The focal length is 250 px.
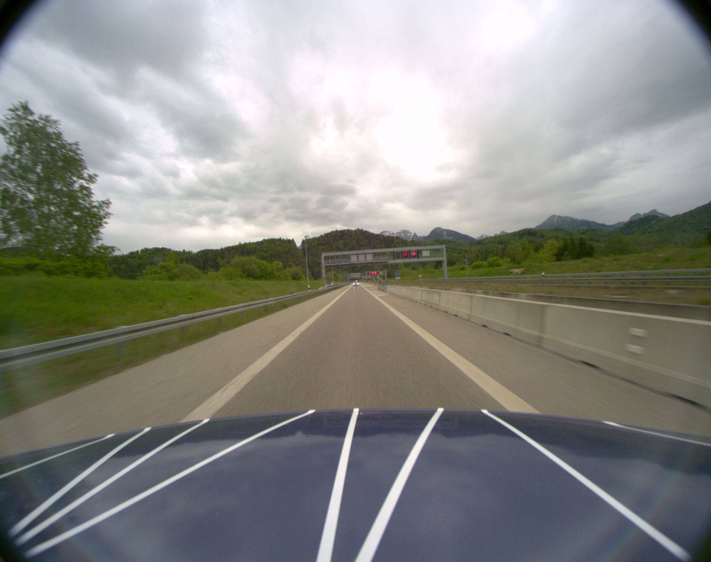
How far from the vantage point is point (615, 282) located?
18.8 meters

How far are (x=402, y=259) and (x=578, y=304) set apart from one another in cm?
5530

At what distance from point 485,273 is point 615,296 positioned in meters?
46.5

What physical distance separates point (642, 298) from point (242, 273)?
41717 mm

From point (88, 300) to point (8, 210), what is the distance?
407 inches

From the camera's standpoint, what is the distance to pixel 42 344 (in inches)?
279

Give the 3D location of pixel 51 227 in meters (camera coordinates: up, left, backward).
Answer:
(3.41, 18.48, -15.08)

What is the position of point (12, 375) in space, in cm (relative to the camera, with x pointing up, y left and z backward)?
(-132, 494, -358)

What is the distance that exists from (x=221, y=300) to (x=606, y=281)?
29.4 metres

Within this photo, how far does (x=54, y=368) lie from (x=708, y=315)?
11273 millimetres

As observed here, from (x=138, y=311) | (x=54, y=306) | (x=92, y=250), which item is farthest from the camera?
(x=92, y=250)

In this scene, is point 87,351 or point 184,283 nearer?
point 87,351

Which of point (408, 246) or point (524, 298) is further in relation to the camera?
point (408, 246)

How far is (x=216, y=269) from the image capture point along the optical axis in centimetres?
3338

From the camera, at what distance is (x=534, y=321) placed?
5406mm

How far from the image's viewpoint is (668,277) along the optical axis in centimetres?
1915

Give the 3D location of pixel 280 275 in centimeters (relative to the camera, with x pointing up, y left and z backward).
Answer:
(190, 1664, -5462)

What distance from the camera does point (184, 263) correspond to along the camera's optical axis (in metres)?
25.8

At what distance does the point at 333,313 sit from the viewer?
13300mm

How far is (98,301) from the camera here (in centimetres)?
1070

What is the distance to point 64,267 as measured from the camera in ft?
46.4

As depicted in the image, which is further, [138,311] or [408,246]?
[408,246]

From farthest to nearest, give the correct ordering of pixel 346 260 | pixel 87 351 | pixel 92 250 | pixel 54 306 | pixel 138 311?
pixel 346 260
pixel 92 250
pixel 138 311
pixel 54 306
pixel 87 351
